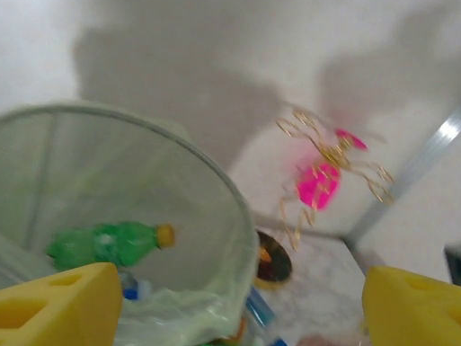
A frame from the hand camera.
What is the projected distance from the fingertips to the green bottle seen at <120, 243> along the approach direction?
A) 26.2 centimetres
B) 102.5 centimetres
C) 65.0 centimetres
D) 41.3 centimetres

A)

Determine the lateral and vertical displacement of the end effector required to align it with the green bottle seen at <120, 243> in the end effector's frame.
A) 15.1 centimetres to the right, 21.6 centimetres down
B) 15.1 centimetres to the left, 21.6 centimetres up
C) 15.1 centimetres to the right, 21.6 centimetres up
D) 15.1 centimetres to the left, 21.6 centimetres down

D)

